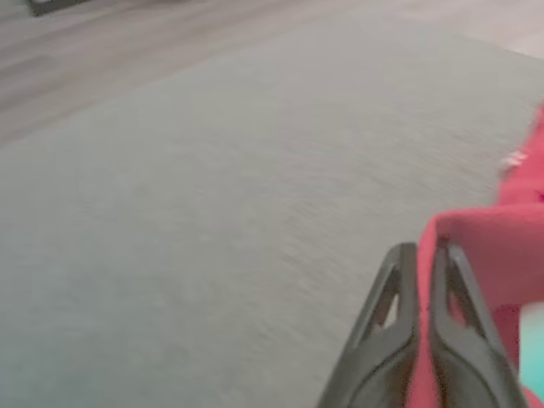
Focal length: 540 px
Operator: Give me the depth of the surface at (160,397). Answer in a sentence.
Robot: The surface at (160,397) is at a depth of 9.5 in.
Operator: i need the depth for the surface at (347,282)
Answer in a sentence.
Robot: The surface at (347,282) is at a depth of 9.8 in.
Operator: Less than 5 in from the camera: is that where the surface at (181,304) is?
Robot: Nope.
Operator: what is the distance from camera to the surface at (29,269) minus the distance to the surface at (269,276)
Answer in a sentence.
Robot: The distance from the camera to the surface at (29,269) exceeds that to the surface at (269,276) by 2.8 in.
Operator: Would you say the surface at (458,21) sits under 80 in away from the camera?
Robot: Yep.
